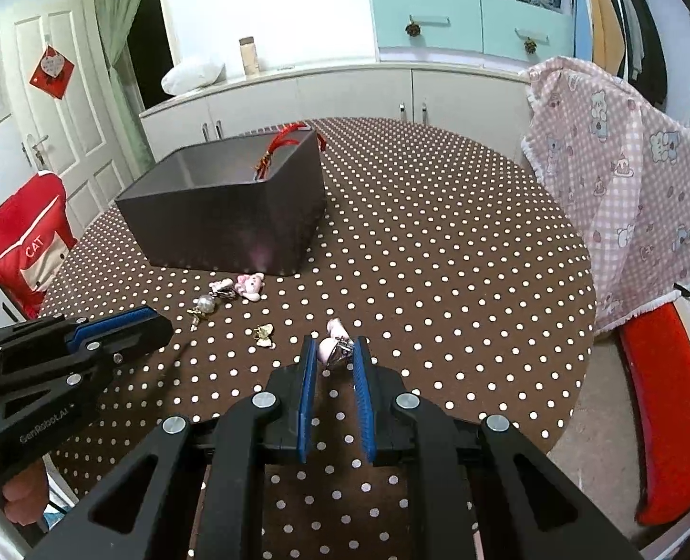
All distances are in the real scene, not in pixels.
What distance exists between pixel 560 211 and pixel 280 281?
0.24m

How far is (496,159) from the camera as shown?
0.940ft

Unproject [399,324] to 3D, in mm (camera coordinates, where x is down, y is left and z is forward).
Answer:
(24, -29, 153)

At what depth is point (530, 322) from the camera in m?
0.14

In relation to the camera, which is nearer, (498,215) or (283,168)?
(283,168)

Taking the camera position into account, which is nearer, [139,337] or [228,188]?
[139,337]

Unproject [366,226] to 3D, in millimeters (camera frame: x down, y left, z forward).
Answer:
(-40, -16, 218)

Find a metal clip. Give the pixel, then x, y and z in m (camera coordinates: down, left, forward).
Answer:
(334,342), at (0.027, 0.004, 0.123)

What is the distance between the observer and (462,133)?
828 millimetres

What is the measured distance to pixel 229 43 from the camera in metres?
1.04

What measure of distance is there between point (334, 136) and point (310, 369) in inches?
14.18

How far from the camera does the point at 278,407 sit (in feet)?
0.25

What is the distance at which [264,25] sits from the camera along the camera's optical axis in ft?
3.18

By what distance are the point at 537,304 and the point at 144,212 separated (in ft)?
0.86

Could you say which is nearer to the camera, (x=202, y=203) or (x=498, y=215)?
(x=202, y=203)

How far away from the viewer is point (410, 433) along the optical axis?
0.230ft

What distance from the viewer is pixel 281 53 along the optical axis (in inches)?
42.37

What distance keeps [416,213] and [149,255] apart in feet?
0.72
